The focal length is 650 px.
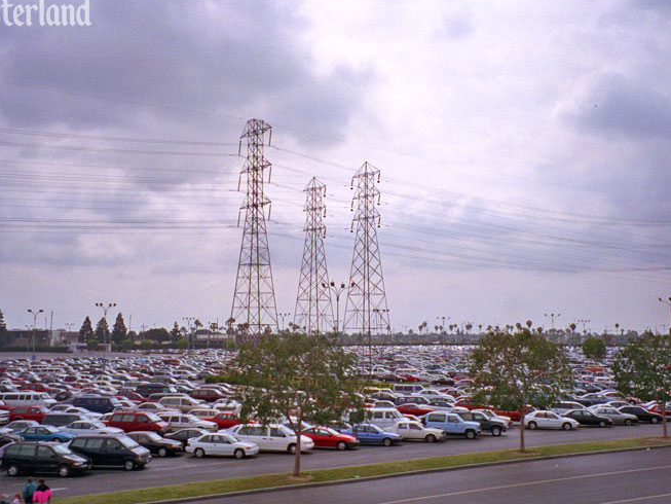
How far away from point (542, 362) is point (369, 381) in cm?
995

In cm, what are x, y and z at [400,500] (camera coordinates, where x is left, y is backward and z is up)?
(-231, -2301, -887)

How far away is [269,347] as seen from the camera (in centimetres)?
2760

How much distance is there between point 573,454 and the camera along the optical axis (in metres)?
32.9

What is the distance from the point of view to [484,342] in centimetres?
3500

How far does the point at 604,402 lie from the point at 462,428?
749 inches

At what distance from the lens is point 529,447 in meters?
34.8

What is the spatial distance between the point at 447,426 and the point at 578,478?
14703 mm

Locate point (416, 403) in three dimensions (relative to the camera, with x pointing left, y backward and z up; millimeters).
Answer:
(-6565, -52092, -12273)

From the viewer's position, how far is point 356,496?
23760 mm

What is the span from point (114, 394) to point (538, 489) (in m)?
43.4

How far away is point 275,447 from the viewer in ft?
115

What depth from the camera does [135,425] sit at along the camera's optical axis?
3898 cm

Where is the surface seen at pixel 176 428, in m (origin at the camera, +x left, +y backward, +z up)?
(9.70, -39.42, -10.75)

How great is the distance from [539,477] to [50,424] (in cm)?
2943

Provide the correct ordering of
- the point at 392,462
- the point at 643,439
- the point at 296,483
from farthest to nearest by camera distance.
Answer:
the point at 643,439, the point at 392,462, the point at 296,483

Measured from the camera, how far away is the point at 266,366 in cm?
2739

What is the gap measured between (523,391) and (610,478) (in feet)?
24.2

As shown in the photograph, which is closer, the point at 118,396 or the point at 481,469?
the point at 481,469

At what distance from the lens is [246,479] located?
26030 millimetres

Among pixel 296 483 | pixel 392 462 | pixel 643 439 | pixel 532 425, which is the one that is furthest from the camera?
pixel 532 425

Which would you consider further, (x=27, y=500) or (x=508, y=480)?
(x=508, y=480)

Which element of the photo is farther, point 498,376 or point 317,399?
point 498,376
